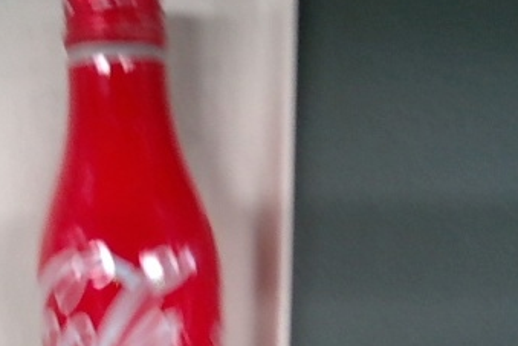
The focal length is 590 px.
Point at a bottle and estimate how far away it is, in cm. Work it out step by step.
Pixel: (129, 265)
Opposite edges: (42, 289), (219, 280)
Apparent size = sqrt((219 - 42)^2 + (289 - 280)^2) = 177 px
Physical size: about 4.9 cm
Distance = focal length * physical size / apparent size = 590 * 4.9 / 177 = 16.3 cm
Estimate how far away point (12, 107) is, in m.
0.192
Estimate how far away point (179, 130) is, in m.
0.195
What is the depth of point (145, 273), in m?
0.153
